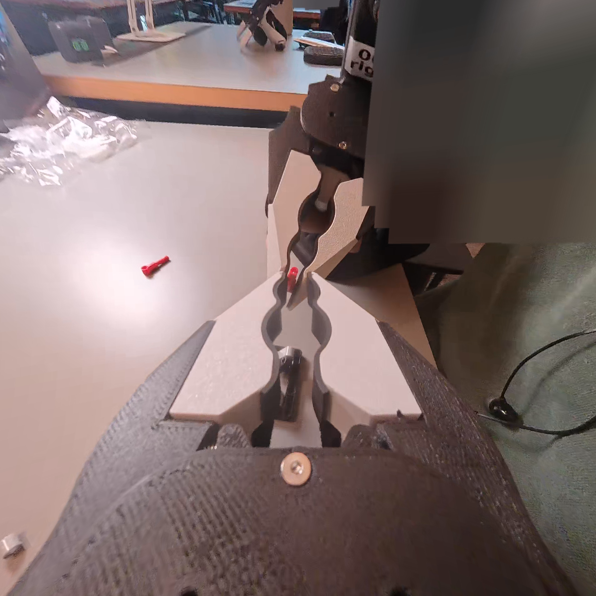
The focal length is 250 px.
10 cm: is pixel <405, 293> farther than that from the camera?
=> Yes
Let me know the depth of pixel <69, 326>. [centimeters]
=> 22.8 cm
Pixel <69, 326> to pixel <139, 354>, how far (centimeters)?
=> 7.6 cm
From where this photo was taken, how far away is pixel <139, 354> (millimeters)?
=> 215 mm
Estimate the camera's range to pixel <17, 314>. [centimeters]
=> 23.3 cm
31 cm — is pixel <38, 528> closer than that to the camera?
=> Yes
